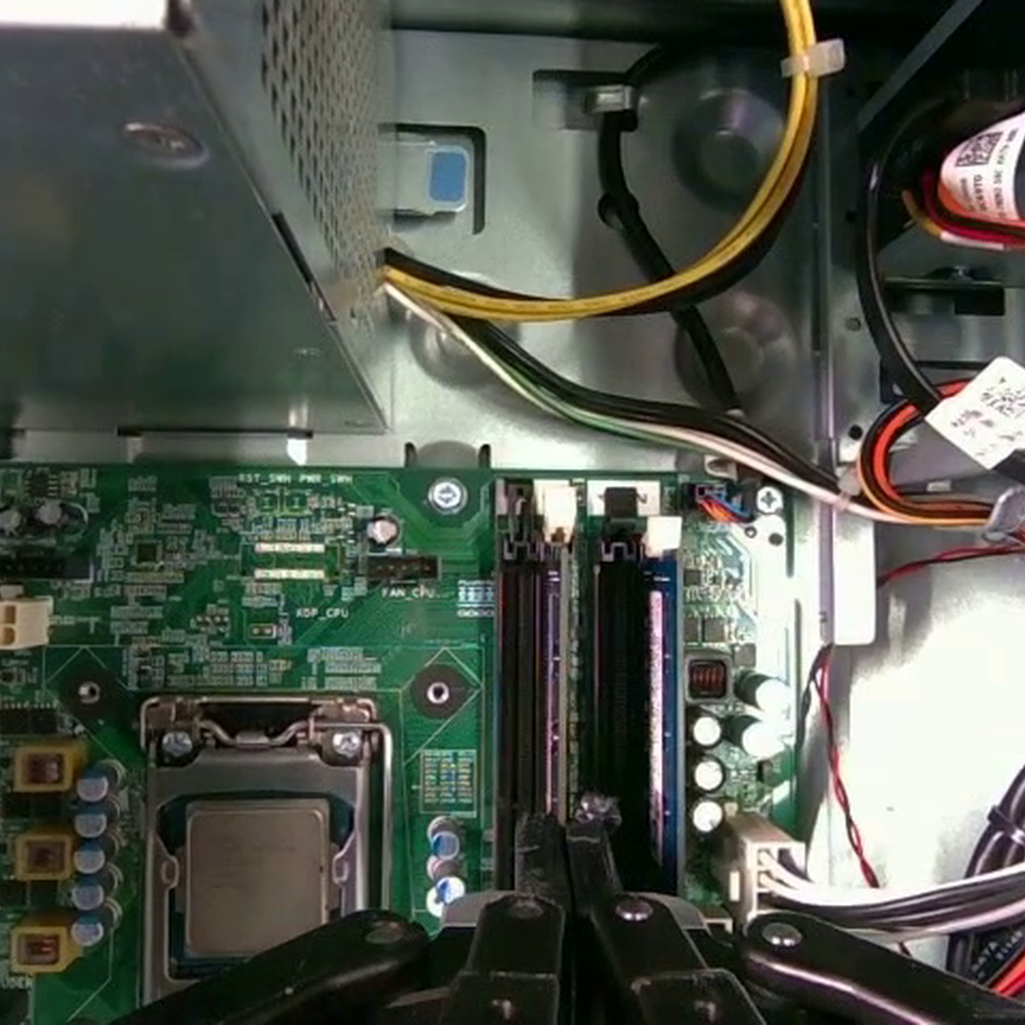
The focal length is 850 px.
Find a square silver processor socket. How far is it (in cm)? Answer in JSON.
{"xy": [257, 855], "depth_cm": 17.7}
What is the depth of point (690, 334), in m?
0.20
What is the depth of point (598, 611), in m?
0.18
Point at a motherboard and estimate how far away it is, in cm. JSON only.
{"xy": [165, 716], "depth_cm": 18.0}
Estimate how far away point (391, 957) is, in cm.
9.3
